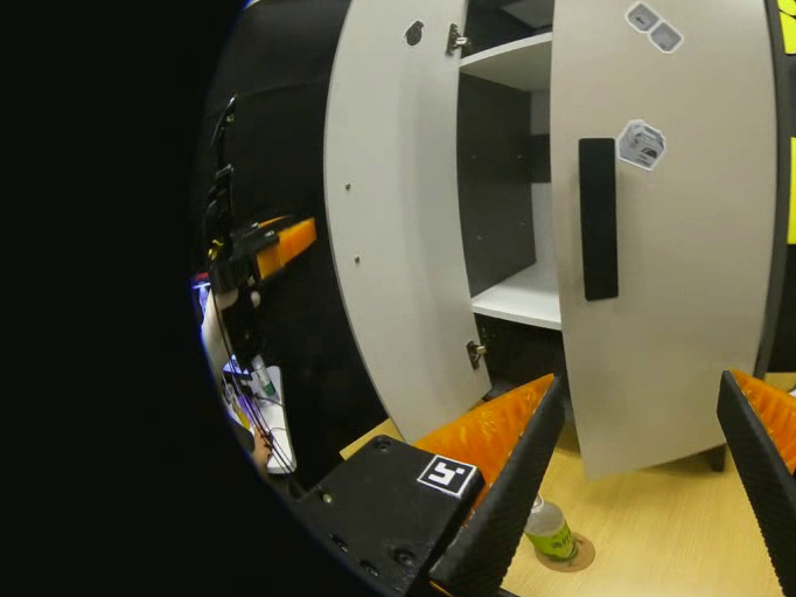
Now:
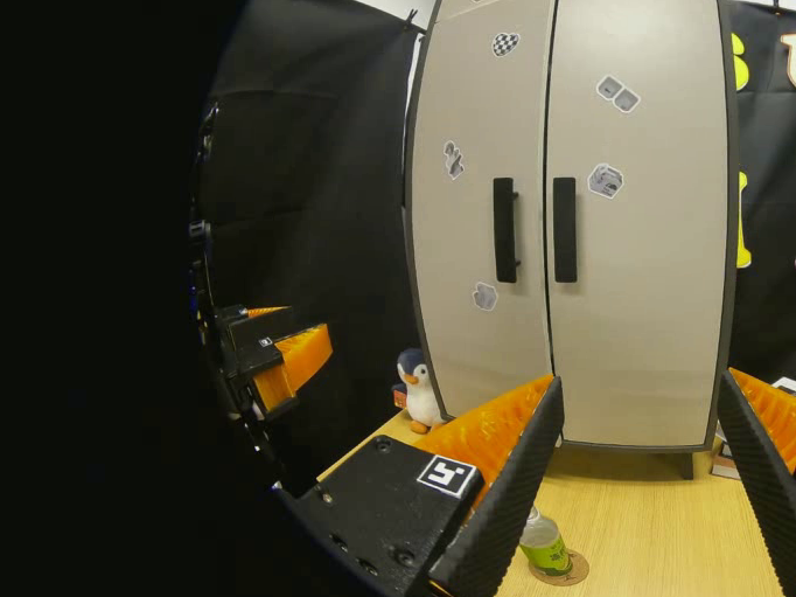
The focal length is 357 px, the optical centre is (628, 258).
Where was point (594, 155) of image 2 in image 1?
[628, 119]
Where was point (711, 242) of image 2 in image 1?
[758, 214]
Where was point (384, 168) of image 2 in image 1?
hidden
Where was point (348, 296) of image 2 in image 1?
hidden
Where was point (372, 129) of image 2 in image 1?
hidden
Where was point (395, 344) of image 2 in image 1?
hidden
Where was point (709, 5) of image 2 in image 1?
out of view
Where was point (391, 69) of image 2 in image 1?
hidden
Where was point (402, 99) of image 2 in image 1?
hidden
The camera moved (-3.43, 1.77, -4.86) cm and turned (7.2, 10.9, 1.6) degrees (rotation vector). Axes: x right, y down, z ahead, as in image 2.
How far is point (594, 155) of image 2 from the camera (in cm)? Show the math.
Match in image 1: (628, 119)
Lens distortion: too large to triangulate
Depth by eye ≈ 44.9 cm
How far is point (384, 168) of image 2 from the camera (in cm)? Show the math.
Match in image 1: hidden, so can't triangulate
Depth by eye ≈ 89.3 cm
